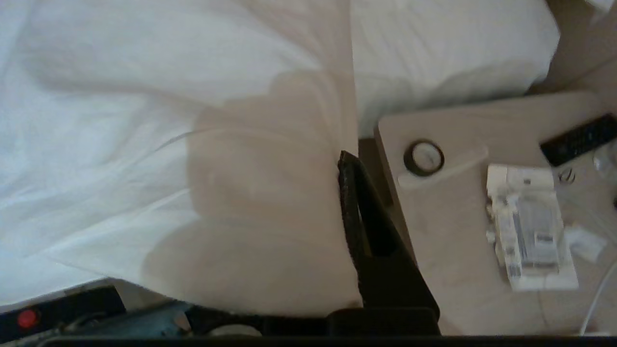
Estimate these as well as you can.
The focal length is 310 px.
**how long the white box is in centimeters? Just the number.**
18.7

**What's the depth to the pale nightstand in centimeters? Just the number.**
45.5

